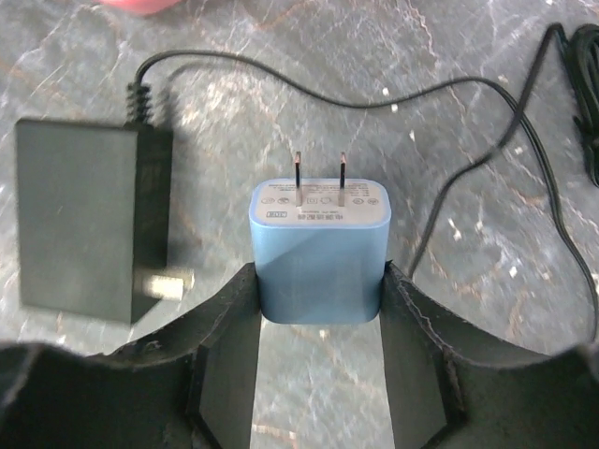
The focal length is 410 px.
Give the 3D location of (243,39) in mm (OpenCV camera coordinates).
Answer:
(-21, -72, 159)

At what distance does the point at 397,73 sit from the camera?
6.26 inches

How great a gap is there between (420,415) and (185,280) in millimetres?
115

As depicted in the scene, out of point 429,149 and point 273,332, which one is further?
point 273,332

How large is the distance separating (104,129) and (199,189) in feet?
0.15

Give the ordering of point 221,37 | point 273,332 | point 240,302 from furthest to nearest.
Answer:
point 273,332 > point 221,37 > point 240,302

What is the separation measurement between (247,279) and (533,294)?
13.4cm

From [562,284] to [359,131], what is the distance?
115 mm

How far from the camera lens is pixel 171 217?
17.6 centimetres

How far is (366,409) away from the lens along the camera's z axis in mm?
192

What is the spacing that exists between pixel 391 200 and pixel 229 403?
0.358ft

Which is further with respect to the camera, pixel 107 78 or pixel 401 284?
pixel 107 78

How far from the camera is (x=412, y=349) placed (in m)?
0.09

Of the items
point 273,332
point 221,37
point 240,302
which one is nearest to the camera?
point 240,302

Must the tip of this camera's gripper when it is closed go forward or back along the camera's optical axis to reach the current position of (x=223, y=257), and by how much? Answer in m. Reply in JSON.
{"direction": "forward", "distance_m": 0.030}

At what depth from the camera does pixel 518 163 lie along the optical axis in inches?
6.45

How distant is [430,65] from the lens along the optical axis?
0.16m

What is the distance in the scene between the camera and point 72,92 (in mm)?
167

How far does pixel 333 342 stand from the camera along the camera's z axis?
0.608 feet

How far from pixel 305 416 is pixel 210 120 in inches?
5.65

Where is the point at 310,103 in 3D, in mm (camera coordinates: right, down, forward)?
(5, -49, 163)

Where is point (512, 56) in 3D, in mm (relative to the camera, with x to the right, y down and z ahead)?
(85, -67, 155)

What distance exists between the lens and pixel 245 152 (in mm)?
169

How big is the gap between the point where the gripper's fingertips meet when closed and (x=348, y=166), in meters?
0.05

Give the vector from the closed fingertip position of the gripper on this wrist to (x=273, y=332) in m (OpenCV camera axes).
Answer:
(-0.020, 0.032, 0.037)

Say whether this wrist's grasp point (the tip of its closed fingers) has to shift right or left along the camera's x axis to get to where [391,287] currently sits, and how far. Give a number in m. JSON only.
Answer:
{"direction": "right", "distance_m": 0.018}
